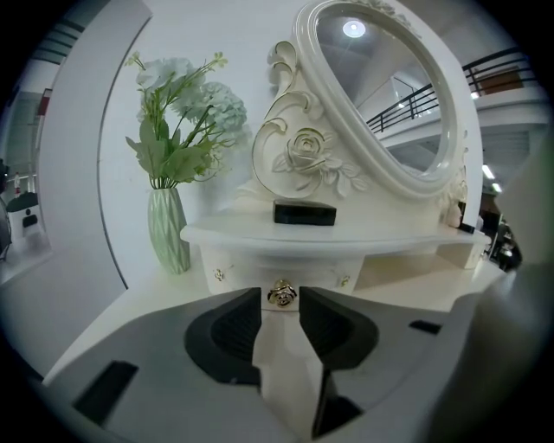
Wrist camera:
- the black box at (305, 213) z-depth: 12.3 cm.
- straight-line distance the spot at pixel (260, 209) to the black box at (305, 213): 10.3 cm.
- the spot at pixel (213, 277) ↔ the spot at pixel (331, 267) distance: 11.7 cm.
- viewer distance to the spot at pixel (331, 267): 11.9 cm.
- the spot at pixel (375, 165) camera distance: 18.5 cm.
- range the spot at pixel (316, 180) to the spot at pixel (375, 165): 11.1 cm.
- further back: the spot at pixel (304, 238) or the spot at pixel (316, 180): The spot at pixel (316, 180).
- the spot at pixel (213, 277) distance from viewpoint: 11.4 cm.
